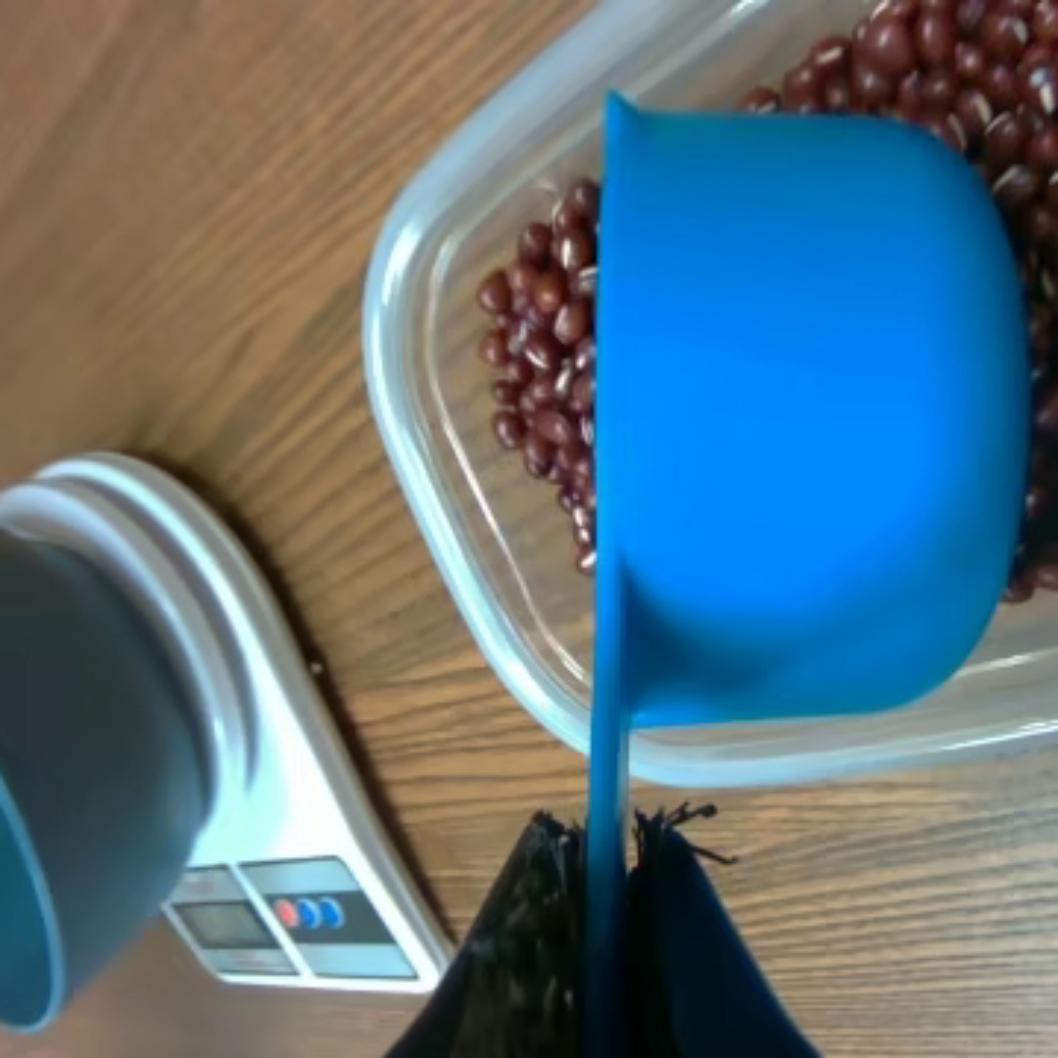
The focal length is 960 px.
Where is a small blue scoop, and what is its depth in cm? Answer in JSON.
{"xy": [809, 295], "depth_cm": 9.9}
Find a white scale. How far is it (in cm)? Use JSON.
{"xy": [295, 909], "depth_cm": 35.1}
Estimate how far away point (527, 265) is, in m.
0.166
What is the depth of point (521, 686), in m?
0.175
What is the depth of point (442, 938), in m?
0.332
